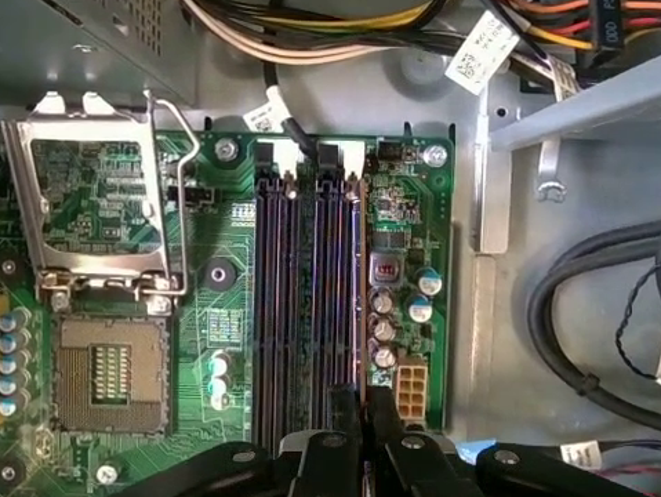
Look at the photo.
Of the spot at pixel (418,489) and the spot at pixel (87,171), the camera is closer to the spot at pixel (418,489).
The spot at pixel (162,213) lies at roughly eighteen centimetres from the camera.
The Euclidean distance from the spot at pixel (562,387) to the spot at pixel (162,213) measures sixteen centimetres.
